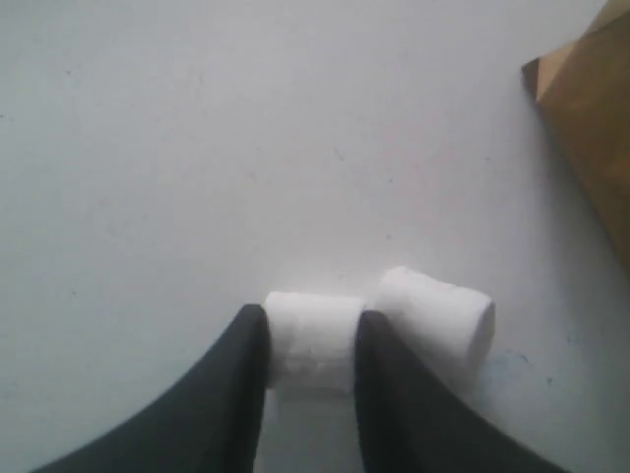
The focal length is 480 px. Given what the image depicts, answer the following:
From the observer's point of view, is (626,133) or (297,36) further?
(297,36)

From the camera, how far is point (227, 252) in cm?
13.4

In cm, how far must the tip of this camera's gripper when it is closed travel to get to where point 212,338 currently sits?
2.9

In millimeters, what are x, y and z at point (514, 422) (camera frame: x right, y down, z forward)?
(54, 55, 132)

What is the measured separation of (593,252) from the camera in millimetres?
139

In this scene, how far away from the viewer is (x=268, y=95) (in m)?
0.140

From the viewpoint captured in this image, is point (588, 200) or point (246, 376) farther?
point (588, 200)

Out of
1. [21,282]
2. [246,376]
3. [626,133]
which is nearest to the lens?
[246,376]

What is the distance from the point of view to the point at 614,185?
0.120 m

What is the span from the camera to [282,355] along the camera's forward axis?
11.6 centimetres

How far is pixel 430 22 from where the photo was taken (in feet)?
0.478

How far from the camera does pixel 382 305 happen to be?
0.408 feet

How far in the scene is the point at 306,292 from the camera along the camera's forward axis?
0.437 ft

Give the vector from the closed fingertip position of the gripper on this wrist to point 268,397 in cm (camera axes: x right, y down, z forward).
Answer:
(-1.2, 1.6, 0.9)

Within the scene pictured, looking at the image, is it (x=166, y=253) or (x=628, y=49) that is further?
(x=166, y=253)

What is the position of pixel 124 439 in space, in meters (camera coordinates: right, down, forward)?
(-0.025, 0.029, 0.064)

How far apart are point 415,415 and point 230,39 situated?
0.113m

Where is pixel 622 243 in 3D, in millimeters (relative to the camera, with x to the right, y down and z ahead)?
(82, 7, 131)

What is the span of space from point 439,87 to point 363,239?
1.99 inches

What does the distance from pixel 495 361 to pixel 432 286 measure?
0.032m

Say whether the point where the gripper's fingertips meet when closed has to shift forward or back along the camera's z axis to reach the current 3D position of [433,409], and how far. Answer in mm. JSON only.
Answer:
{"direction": "back", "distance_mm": 43}

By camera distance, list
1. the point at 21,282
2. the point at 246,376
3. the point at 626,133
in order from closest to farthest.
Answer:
the point at 246,376 < the point at 626,133 < the point at 21,282

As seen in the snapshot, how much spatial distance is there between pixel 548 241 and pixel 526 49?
2.26 inches

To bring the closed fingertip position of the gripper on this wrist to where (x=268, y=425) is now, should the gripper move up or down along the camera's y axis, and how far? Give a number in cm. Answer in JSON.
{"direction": "down", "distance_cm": 2.3}

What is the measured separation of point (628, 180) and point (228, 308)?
103mm

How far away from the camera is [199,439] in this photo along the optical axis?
0.212ft

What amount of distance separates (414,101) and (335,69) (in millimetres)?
25
